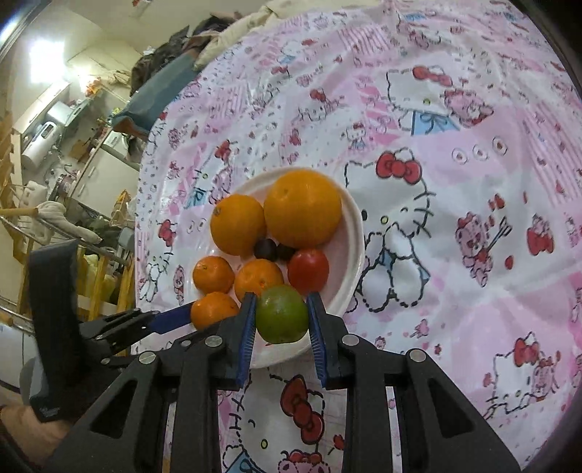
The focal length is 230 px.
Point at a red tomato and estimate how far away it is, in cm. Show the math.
Location: (308, 268)
Edge pixels: (287, 273), (328, 271)
Size in pixels = √((328 − 287)² + (273 − 271)²) = 41 px
Physical size ≈ 3.2 cm
Depth = focal length × physical size ÷ size in pixels = 230 × 3.2 ÷ 41 = 18.0 cm
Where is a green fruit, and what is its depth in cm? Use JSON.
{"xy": [282, 319], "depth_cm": 10.3}
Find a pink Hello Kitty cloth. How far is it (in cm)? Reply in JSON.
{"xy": [445, 112], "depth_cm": 15.0}
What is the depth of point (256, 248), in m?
0.220
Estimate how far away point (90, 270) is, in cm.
129.1
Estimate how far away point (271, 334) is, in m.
0.105
